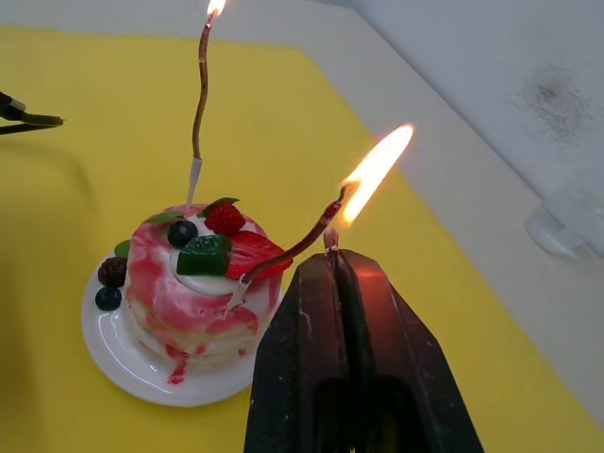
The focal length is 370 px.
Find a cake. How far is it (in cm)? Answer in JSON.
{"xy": [190, 252], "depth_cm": 18.6}
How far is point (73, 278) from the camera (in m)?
0.23
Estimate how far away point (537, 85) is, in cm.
58.1
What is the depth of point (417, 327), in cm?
6.9
